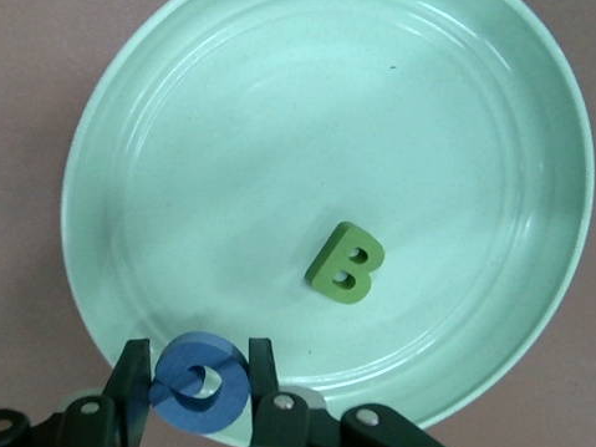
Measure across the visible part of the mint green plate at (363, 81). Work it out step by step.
Real size ≈ 19.0 cm
Edge pixels: (84, 112), (586, 229)
Size in the image = √((586 - 84)² + (229 - 112)²) = 515 px
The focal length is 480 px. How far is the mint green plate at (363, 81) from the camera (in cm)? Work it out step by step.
Distance from the camera = focal length · real size / size in the image = 480 · 19.0 / 515 = 17.7 cm
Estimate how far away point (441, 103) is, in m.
0.189
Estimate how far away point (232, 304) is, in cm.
20.4
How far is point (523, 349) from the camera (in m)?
0.197
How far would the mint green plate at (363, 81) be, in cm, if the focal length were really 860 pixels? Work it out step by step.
Distance from the camera = focal length · real size / size in the image = 860 · 19.0 / 515 = 31.7 cm
